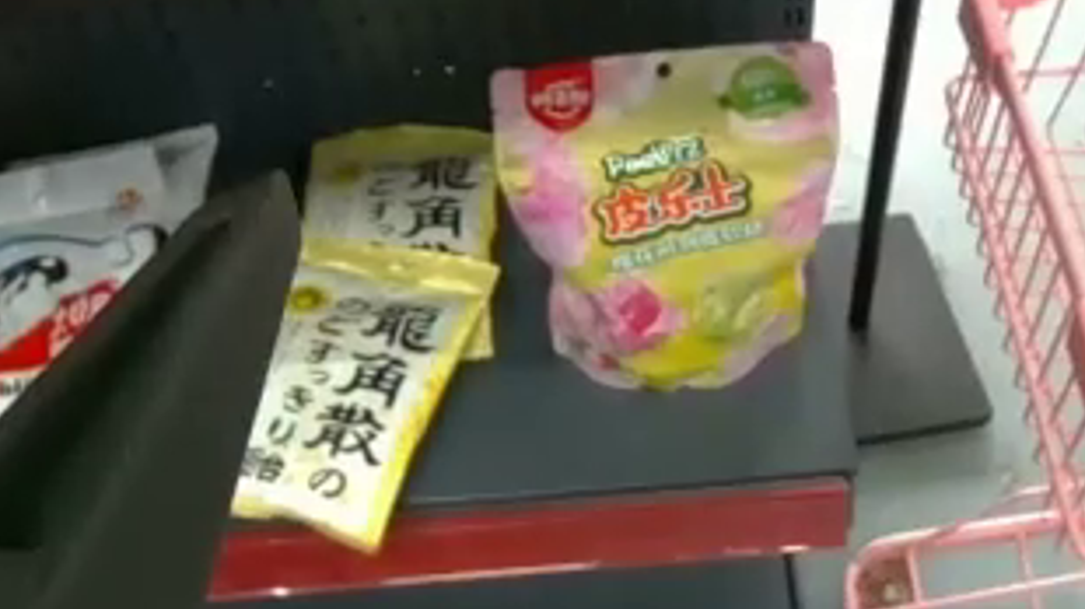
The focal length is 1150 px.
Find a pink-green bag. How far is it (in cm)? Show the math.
Pixel: (666, 222)
Endpoints: (522, 234), (822, 208)
Size in pixels = √((822 - 522)² + (234 - 208)²) = 301 px
Real size ≈ 15.8 cm
Distance from the camera = focal length × real size / size in pixels = 1150 × 15.8 / 301 = 60.4 cm
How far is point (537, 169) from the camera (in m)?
0.570
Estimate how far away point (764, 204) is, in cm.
59.3
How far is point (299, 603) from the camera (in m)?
1.009
